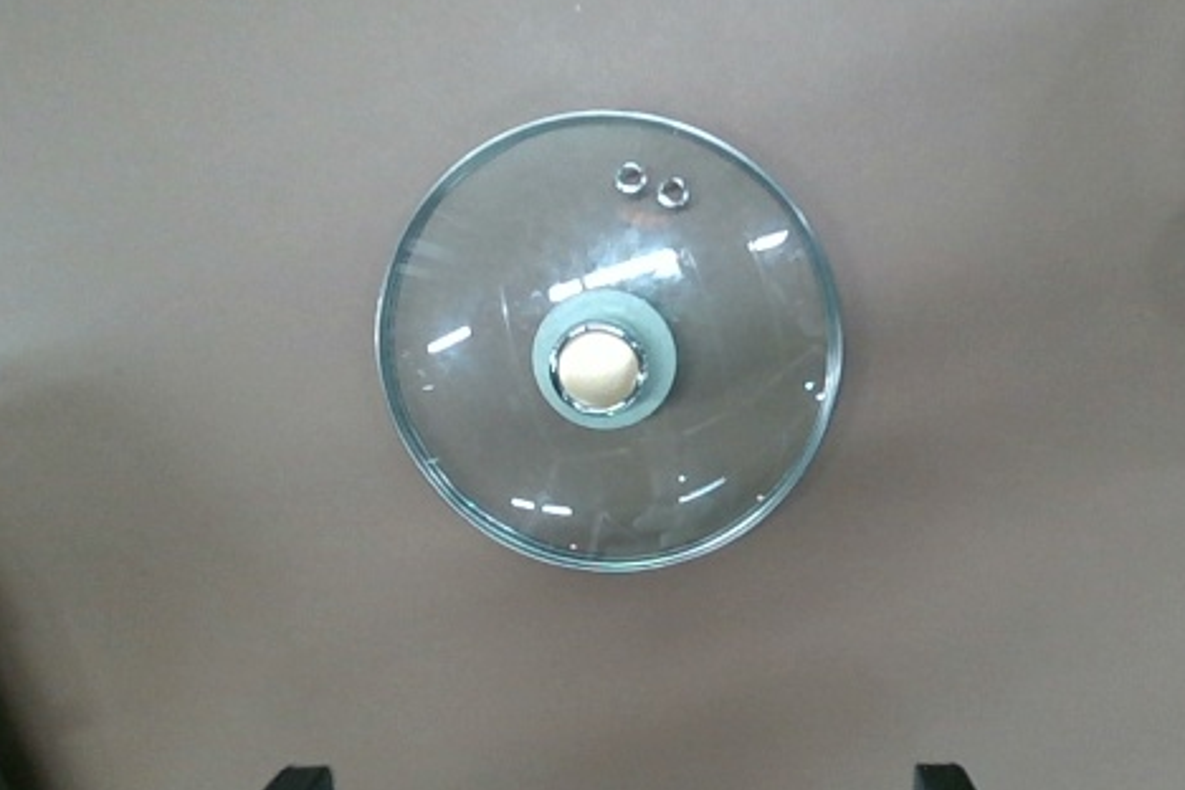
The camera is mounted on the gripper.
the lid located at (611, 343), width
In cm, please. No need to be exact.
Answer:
Looks like 24cm.
